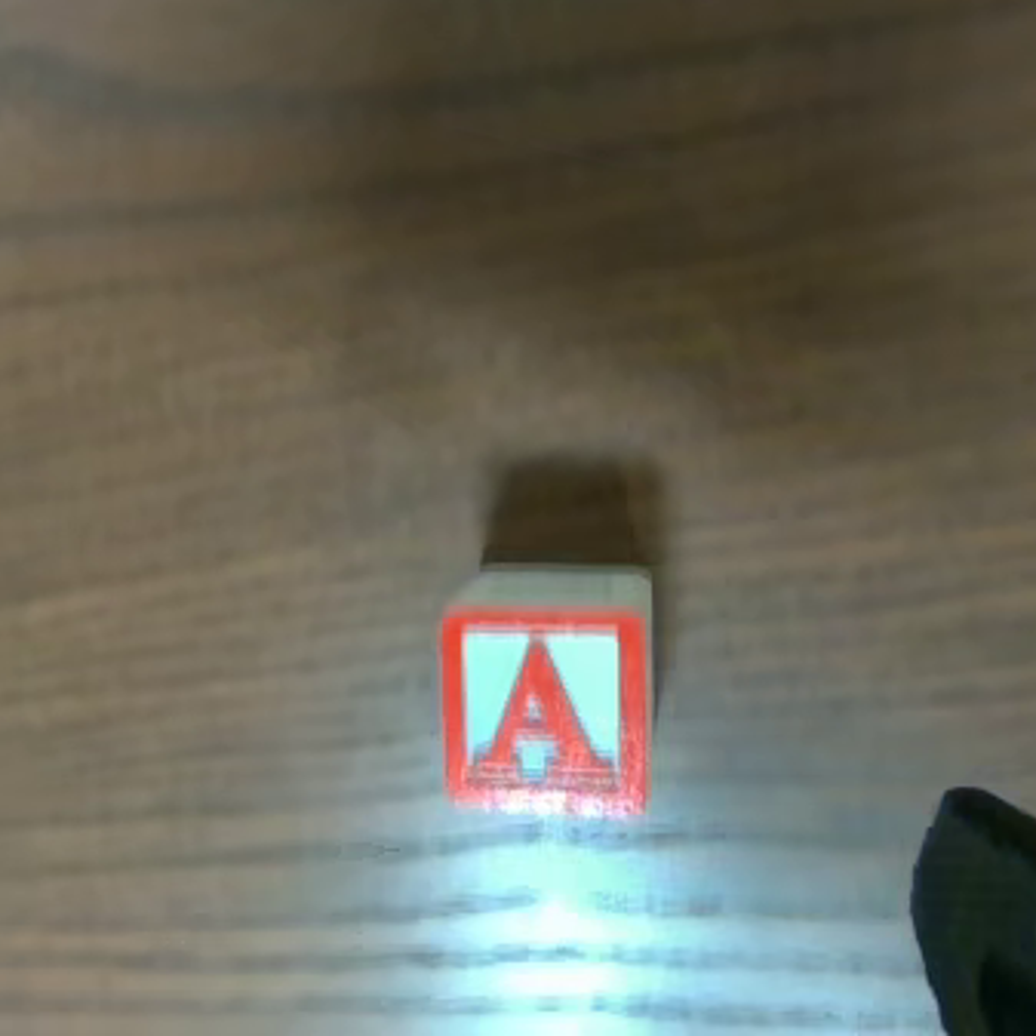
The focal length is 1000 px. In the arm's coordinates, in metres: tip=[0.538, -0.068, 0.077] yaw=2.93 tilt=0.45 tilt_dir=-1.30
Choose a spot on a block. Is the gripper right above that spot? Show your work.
Block: pixel (551, 711)
Going straight down, the gripper lands at: (507, 694)
Gap right in the picture ≈ 0.006 m
Gap up in the picture ≈ -0.002 m
Picture right, in the arm's axes = (cos(yaw), sin(yaw)) = (cos(2.93), sin(2.93)) = (-0.978, 0.210)
Picture up, in the arm's axes = (-sin(yaw), cos(yaw)) = (-0.210, -0.978)
Move = gap right × picture right + gap up × picture up = 0.006 × (-0.978, 0.210) + (-0.002) × (-0.210, -0.978) = (-0.005, 0.003) m
Target = tip + move = (0.538, -0.068) + (-0.005, 0.003) = (0.533, -0.065) m
Length of the move = √((-0.005)² + 0.003²) = 0.006 m
Lined up (within 0.02 m)? 0.006 < 0.02, so yes
